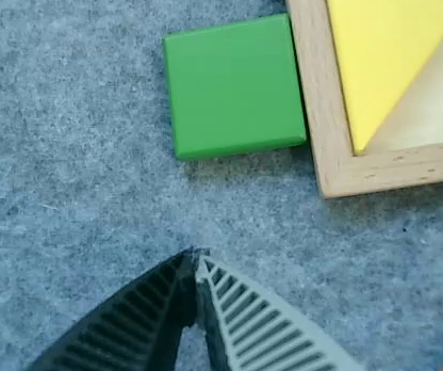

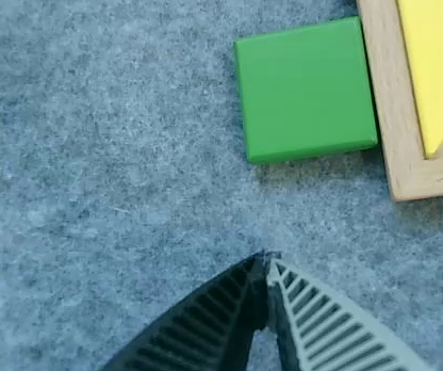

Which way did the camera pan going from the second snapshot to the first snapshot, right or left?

right

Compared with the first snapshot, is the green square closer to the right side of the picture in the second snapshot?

yes

